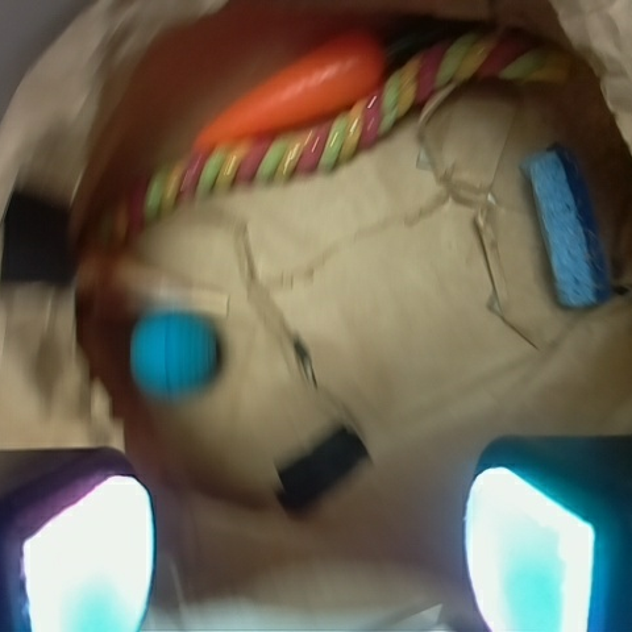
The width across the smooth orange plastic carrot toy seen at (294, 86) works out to 1.0 inches.
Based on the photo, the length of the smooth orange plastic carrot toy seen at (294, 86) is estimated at 3.6 inches.
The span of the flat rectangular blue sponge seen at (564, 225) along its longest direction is 2.7 inches.
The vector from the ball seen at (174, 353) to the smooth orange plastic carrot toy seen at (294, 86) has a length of 5.0 inches.
